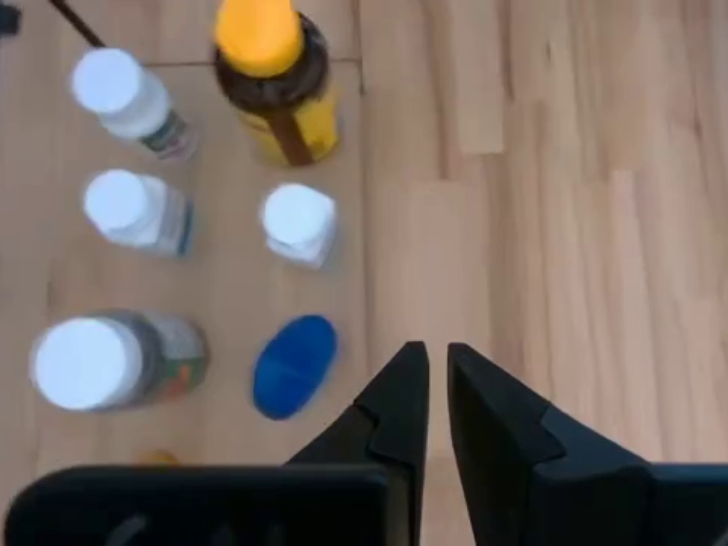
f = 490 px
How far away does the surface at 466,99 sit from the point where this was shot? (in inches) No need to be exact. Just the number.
18
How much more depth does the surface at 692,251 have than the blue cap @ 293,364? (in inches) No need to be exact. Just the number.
5
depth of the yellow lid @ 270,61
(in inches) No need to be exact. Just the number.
11
